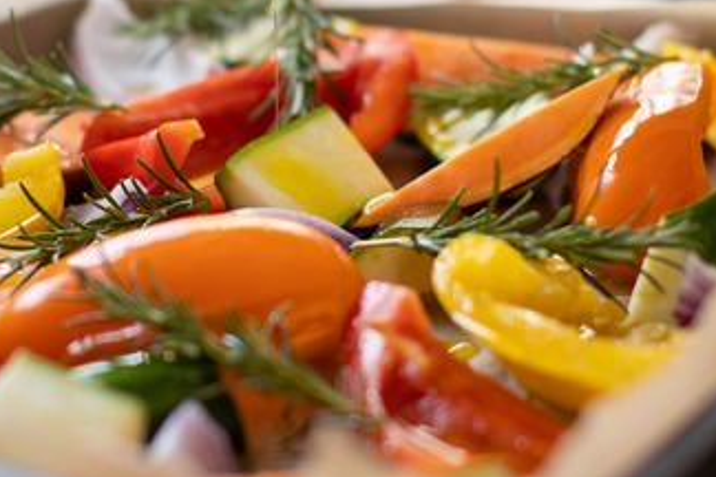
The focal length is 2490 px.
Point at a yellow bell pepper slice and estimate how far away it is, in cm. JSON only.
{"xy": [546, 321], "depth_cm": 63.9}
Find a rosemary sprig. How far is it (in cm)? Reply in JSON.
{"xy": [542, 232], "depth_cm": 66.7}
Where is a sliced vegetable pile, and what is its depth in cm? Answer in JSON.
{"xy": [275, 224], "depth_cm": 66.6}
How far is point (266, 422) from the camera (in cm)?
63.2
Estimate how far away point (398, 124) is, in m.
0.78
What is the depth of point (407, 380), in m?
0.63
